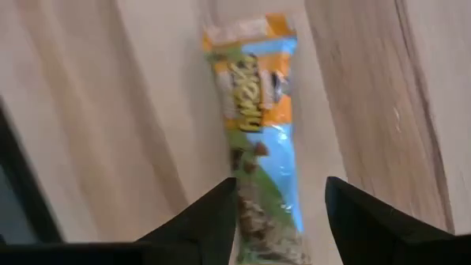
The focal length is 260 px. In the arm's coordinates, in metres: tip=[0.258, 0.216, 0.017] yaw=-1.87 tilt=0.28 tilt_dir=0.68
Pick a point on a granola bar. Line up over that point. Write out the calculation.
Granola bar: at (265, 150)
Going straight down, the gripper lands at: (285, 179)
Error right in the picture ~ -0.009 m
Error up in the picture ~ 0.013 m
Picture right, in the arm's axes = (cos(yaw), sin(yaw)) = (cos(-1.87), sin(-1.87)) = (-0.295, -0.956)
Picture up, in the arm's axes = (-sin(yaw), cos(yaw)) = (0.956, -0.295)
Move = error right * picture right + error up * picture up = -0.009 * (-0.295, -0.956) + 0.013 * (0.956, -0.295) = (0.015, 0.005) m
Goal = tip + move = (0.258, 0.216) + (0.015, 0.005) = (0.273, 0.221) m
Distance to move = sqrt(0.015**2 + 0.005**2) = 0.016 m
Lined up already (within 0.02 m)? 0.016 < 0.02, so yes
